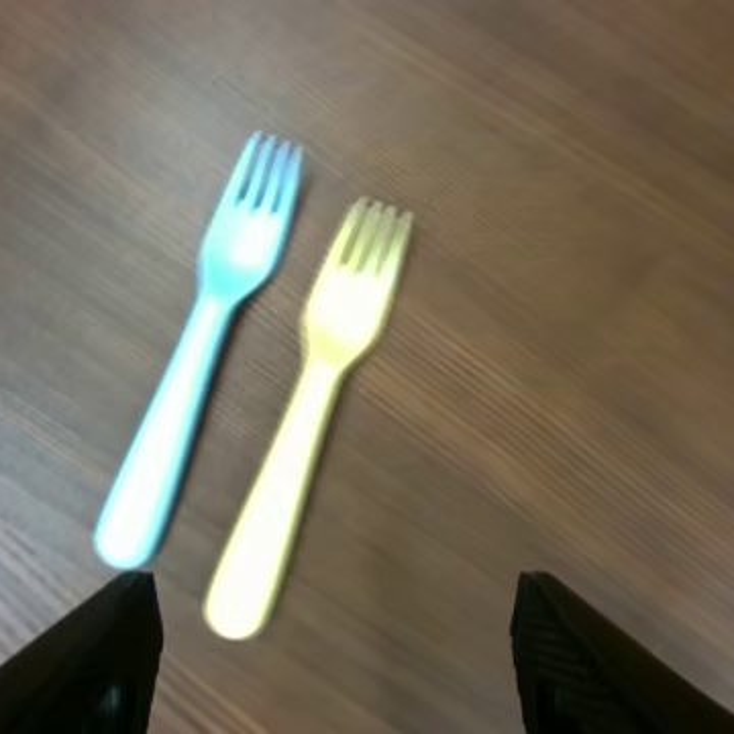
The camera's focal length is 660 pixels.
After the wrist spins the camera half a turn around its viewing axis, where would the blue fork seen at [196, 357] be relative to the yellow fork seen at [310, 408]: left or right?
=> Right.
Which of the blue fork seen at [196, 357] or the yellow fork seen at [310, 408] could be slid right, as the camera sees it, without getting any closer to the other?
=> The yellow fork.
